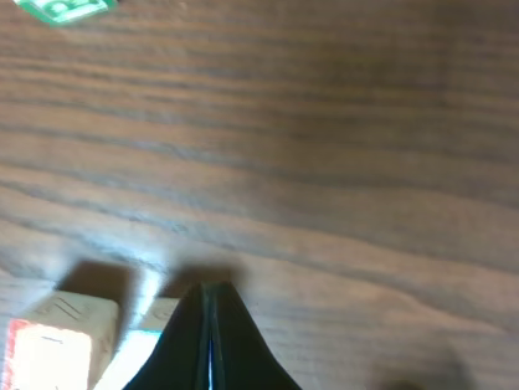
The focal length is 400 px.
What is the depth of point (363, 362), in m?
0.16
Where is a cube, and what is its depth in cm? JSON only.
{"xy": [61, 335], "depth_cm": 13.9}
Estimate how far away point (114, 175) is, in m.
0.17
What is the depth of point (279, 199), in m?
0.16
